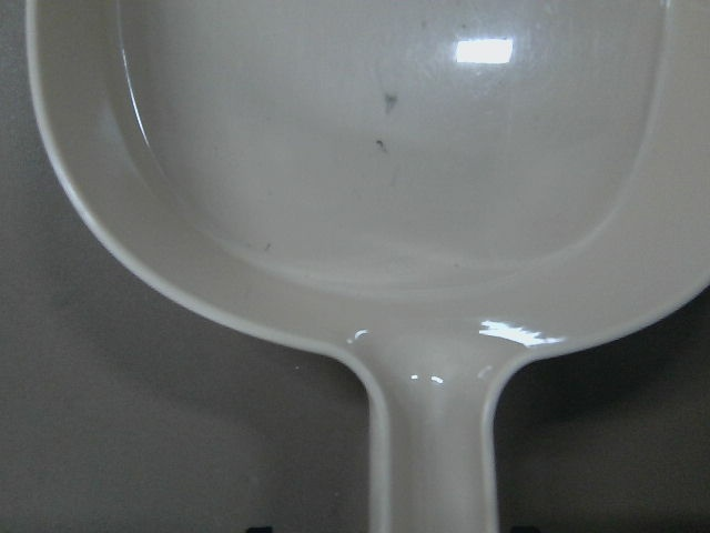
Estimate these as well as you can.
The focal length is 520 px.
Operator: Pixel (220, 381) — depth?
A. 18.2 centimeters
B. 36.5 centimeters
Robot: A
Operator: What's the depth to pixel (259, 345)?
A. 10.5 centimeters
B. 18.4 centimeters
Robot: B
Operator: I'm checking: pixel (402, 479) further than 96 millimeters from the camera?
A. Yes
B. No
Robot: A
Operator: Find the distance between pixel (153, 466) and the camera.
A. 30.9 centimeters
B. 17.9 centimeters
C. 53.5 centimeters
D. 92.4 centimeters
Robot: B
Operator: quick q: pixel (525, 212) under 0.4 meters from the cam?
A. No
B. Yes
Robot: B
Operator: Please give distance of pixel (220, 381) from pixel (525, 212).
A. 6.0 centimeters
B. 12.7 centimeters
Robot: B
